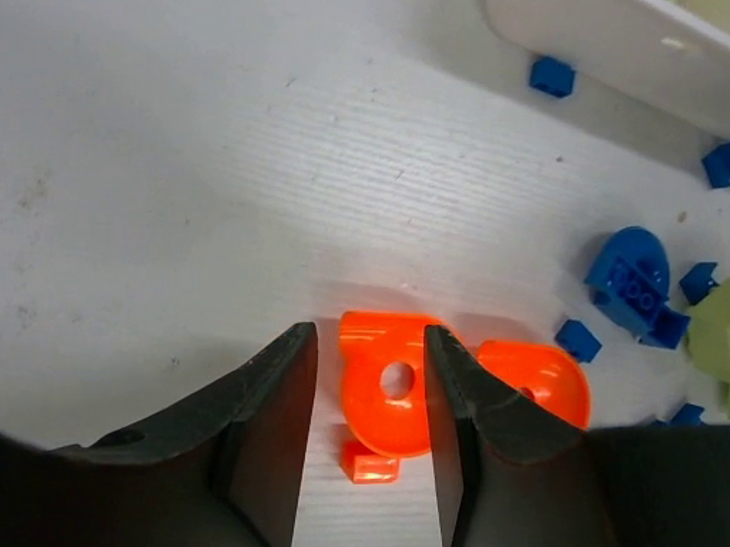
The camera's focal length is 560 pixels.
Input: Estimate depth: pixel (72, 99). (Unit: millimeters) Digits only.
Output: 169
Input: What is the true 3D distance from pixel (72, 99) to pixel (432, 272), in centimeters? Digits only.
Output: 12.8
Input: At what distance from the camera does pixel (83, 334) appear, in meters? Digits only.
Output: 0.170
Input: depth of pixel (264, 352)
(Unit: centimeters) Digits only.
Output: 12.1
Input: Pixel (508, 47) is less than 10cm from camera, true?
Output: nope
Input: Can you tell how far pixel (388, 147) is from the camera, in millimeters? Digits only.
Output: 199
